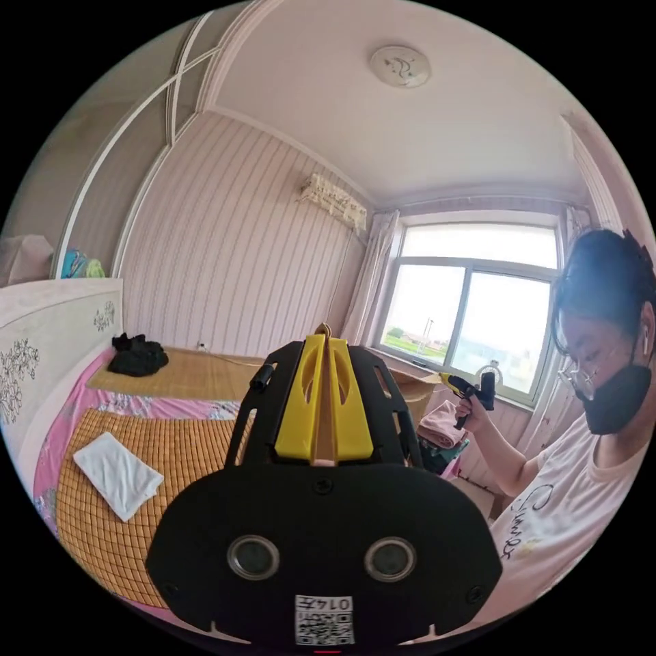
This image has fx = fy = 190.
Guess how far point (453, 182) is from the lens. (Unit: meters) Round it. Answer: 1.62 meters
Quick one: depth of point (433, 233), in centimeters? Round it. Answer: 235 centimeters
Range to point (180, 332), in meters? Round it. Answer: 1.46 meters
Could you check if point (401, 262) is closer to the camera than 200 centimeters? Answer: no
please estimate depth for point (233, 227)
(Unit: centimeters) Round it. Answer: 155 centimeters
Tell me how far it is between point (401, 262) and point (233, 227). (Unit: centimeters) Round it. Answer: 228 centimeters
